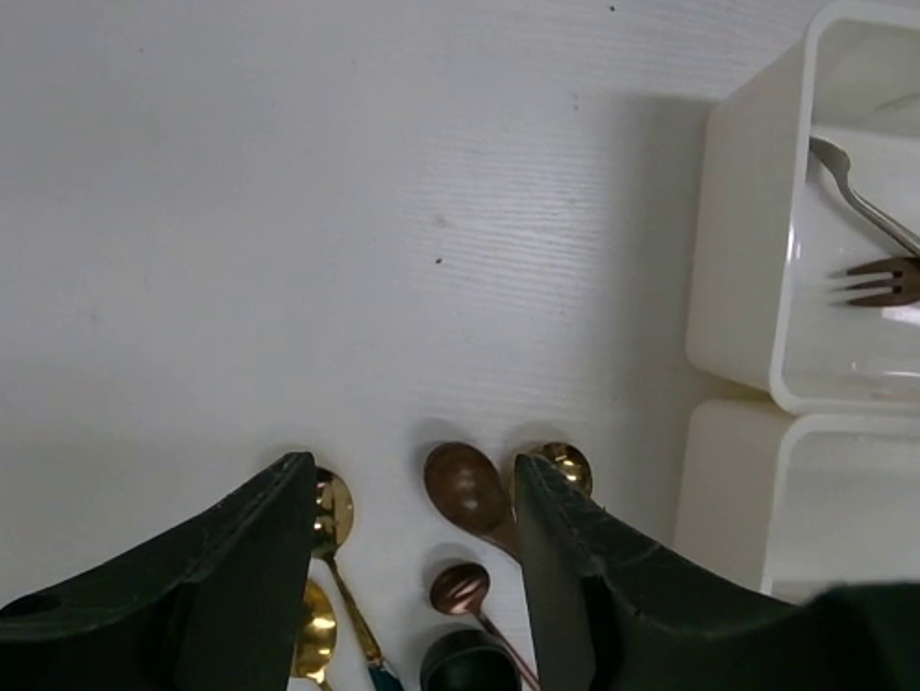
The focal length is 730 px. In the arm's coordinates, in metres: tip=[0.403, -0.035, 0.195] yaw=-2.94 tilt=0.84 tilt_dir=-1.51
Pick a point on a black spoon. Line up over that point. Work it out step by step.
Black spoon: at (472, 690)
Where the gripper would land: (367, 403)
Error right in the picture ~ 0.045 m
Error up in the picture ~ -0.132 m
Picture right, in the arm's axes = (cos(yaw), sin(yaw)) = (cos(-2.94), sin(-2.94)) = (-0.980, -0.200)
Picture up, in the arm's axes = (-sin(yaw), cos(yaw)) = (0.200, -0.980)
Move = error right * picture right + error up * picture up = 0.045 * (-0.980, -0.200) + (-0.132) * (0.200, -0.980) = (-0.071, 0.120) m
Goal = tip + move = (0.403, -0.035) + (-0.071, 0.120) = (0.332, 0.085) m
Distance to move = sqrt((-0.071)**2 + 0.120**2) = 0.139 m
Lined up before moving (within 0.02 m)? 0.139 >= 0.02, so no
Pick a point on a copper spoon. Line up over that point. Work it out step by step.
Copper spoon: at (463, 486)
Where the gripper would land: (367, 403)
Error right in the picture ~ 0.040 m
Error up in the picture ~ -0.037 m
Picture right, in the arm's axes = (cos(yaw), sin(yaw)) = (cos(-2.94), sin(-2.94)) = (-0.980, -0.200)
Picture up, in the arm's axes = (-sin(yaw), cos(yaw)) = (0.200, -0.980)
Move = error right * picture right + error up * picture up = 0.040 * (-0.980, -0.200) + (-0.037) * (0.200, -0.980) = (-0.047, 0.028) m
Goal = tip + move = (0.403, -0.035) + (-0.047, 0.028) = (0.356, -0.007) m
Distance to move = sqrt((-0.047)**2 + 0.028**2) = 0.055 m
Lined up before moving (within 0.02 m)? 0.055 >= 0.02, so no
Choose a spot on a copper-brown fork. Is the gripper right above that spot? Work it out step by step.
Copper-brown fork: at (907, 282)
Where the gripper would land: (367, 403)
Error right in the picture ~ 0.264 m
Error up in the picture ~ 0.053 m
Picture right, in the arm's axes = (cos(yaw), sin(yaw)) = (cos(-2.94), sin(-2.94)) = (-0.980, -0.200)
Picture up, in the arm's axes = (-sin(yaw), cos(yaw)) = (0.200, -0.980)
Move = error right * picture right + error up * picture up = 0.264 * (-0.980, -0.200) + 0.053 * (0.200, -0.980) = (-0.248, -0.105) m
Goal = tip + move = (0.403, -0.035) + (-0.248, -0.105) = (0.155, -0.140) m
Distance to move = sqrt((-0.248)**2 + (-0.105)**2) = 0.269 m
Lined up (within 0.02 m)? 0.269 >= 0.02, so no
